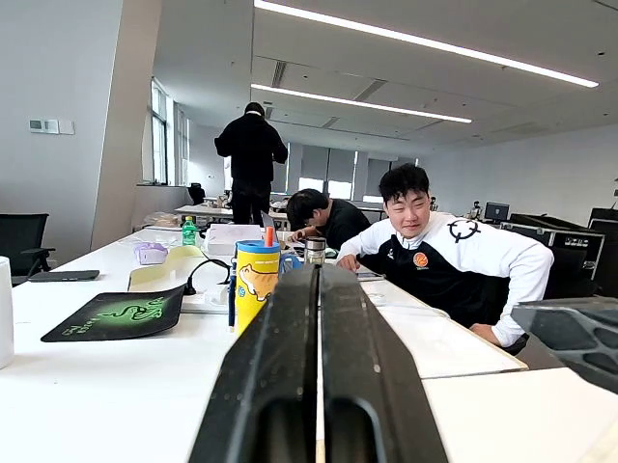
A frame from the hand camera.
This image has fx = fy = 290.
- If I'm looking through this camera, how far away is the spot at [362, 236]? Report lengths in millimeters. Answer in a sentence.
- Seen from the camera, the spot at [362, 236] lies at a depth of 1140 millimeters.
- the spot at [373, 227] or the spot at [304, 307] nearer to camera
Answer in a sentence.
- When the spot at [373, 227] and the spot at [304, 307] are compared by distance to the camera, the closer is the spot at [304, 307].
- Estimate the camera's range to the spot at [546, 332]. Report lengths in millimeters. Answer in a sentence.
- From the lens, the spot at [546, 332] is about 125 millimeters away.
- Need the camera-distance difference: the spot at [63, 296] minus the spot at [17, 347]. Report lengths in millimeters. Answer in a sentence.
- Relative to the camera, the spot at [63, 296] is deeper than the spot at [17, 347] by 171 millimeters.
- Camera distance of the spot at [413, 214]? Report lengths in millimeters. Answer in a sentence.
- The z-distance from the camera to the spot at [413, 214] is 944 millimeters.
